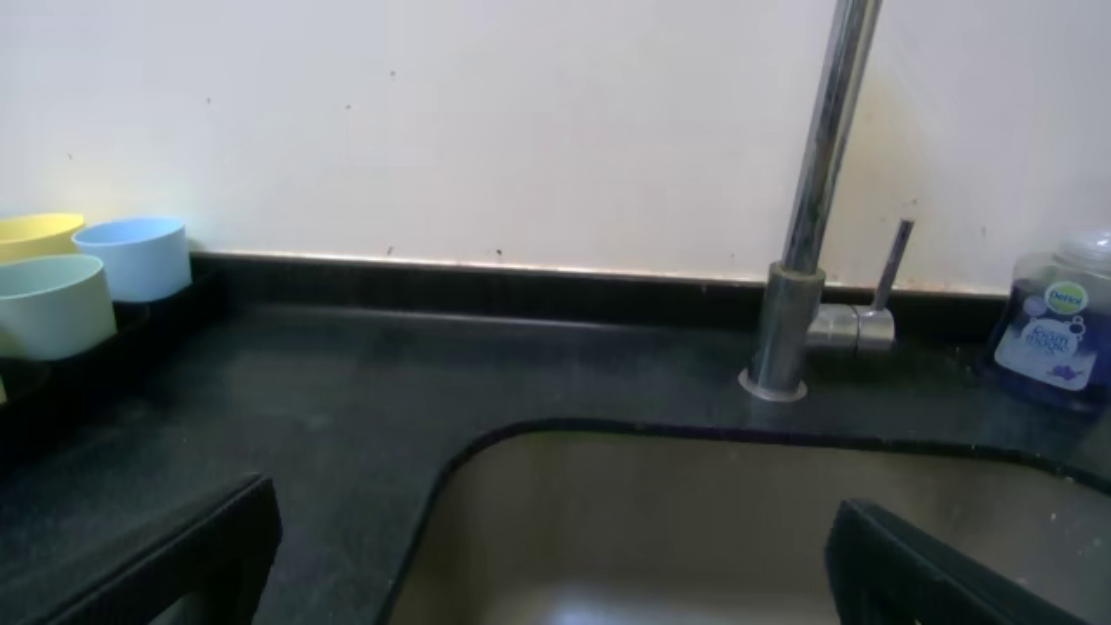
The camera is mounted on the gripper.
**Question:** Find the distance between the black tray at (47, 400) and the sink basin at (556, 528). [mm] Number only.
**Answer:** 328

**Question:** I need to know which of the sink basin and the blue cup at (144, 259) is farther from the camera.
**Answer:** blue cup

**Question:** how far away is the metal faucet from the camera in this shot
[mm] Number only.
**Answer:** 397

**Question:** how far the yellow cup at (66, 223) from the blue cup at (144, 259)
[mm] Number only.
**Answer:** 128

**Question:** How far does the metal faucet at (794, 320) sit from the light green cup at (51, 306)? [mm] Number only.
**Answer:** 496

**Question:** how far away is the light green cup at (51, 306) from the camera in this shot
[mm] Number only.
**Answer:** 367

